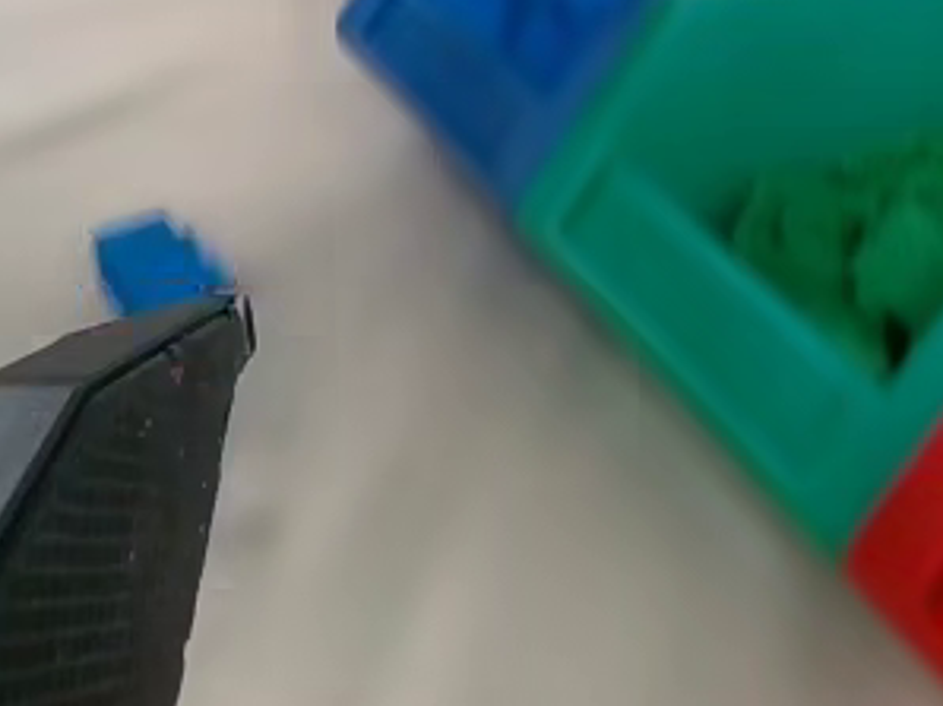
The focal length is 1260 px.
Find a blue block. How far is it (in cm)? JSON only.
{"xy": [150, 258], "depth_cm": 29.3}
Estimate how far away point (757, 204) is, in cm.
30.3
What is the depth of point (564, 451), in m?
0.263
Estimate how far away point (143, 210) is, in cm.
33.7
